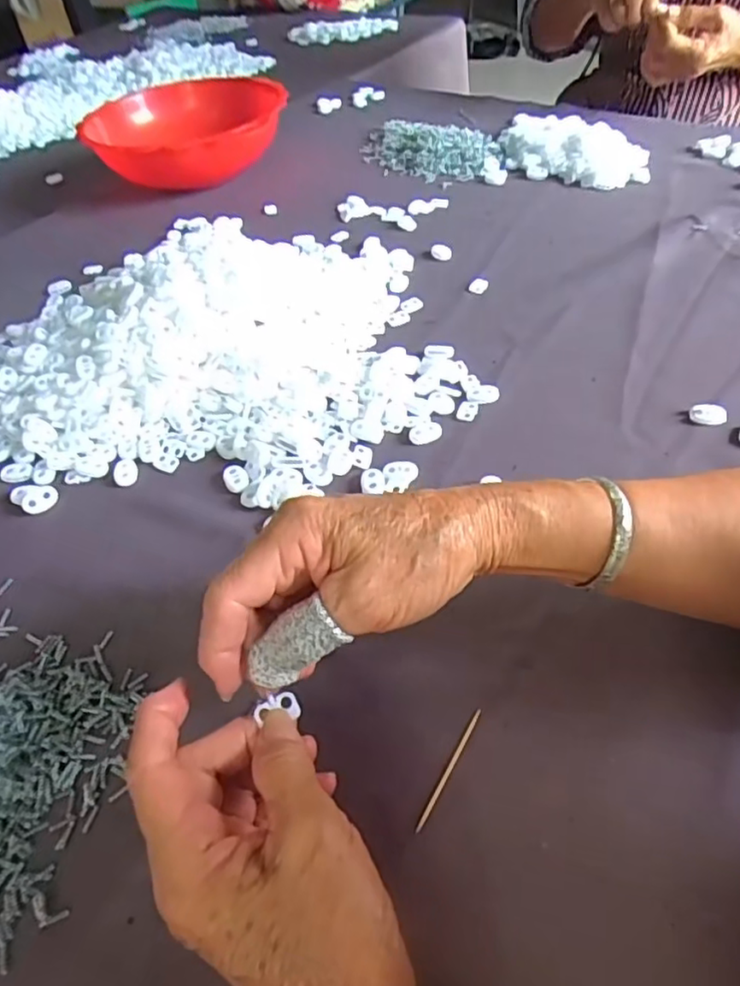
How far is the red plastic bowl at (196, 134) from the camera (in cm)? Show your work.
Edges: (77, 137), (279, 120)
Real size ≈ 24.5 cm
Apparent size = √((279 − 77)² + (137 − 120)²) = 203 px
Focal length ≈ 640 px
Distance = focal length × real size ÷ apparent size = 640 × 24.5 ÷ 203 = 77.2 cm
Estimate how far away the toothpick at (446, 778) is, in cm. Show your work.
Edges: (480, 709), (415, 833)
Real size ≈ 6.4 cm
Apparent size = √((480 − 415)² + (833 − 709)²) = 140 px
Distance = focal length × real size ÷ apparent size = 640 × 6.4 ÷ 140 = 29.3 cm
